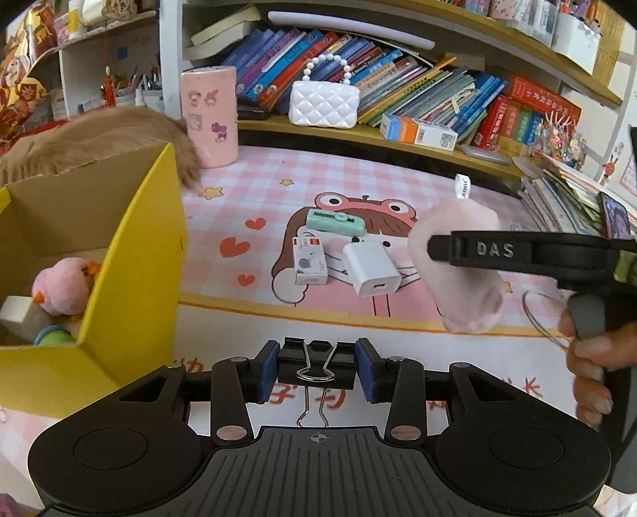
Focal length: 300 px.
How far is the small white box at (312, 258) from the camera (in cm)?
29.1
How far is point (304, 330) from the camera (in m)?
0.250
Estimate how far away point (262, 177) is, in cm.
42.6
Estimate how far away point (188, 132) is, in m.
0.400
